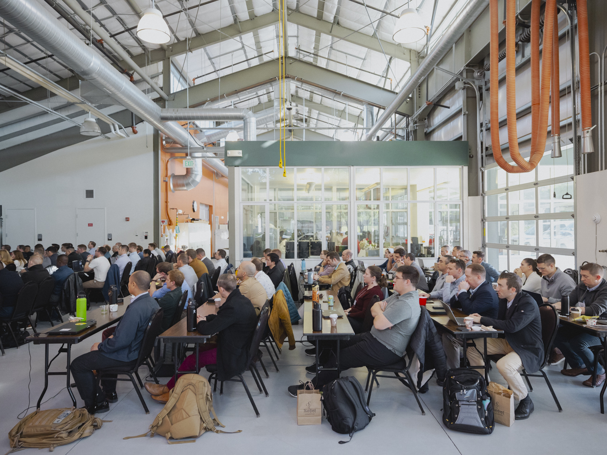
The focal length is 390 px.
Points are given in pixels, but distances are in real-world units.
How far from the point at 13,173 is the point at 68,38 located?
8.72 metres

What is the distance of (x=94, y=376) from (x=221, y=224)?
1847 centimetres

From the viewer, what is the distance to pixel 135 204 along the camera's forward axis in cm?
1273

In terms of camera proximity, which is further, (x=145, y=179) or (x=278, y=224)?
(x=145, y=179)

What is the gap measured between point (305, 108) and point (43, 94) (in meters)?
10.1

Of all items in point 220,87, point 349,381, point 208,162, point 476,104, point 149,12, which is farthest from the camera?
point 208,162

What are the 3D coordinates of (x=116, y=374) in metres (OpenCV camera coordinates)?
(-1.60, 1.26, 3.37)

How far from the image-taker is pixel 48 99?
1045cm

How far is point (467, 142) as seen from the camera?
973 centimetres

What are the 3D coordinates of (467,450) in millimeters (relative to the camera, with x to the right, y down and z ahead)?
(1179, 1602, 2821)

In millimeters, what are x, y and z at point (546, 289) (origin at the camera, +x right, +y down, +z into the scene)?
(2999, 761, 4841)

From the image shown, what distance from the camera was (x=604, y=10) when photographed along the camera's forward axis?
17.7ft

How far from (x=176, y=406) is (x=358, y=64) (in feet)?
37.8

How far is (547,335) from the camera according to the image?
3.45 m

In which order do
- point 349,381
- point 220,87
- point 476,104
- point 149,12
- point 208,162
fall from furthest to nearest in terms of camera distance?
point 208,162 → point 220,87 → point 476,104 → point 149,12 → point 349,381

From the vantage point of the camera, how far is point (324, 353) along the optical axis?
13.4 ft

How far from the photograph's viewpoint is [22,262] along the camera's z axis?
8.10 metres

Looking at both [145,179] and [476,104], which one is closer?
[476,104]

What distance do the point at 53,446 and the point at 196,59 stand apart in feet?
38.0

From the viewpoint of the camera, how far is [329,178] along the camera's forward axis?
10375mm

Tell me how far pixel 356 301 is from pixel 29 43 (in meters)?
9.34

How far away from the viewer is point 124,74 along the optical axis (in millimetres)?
10670
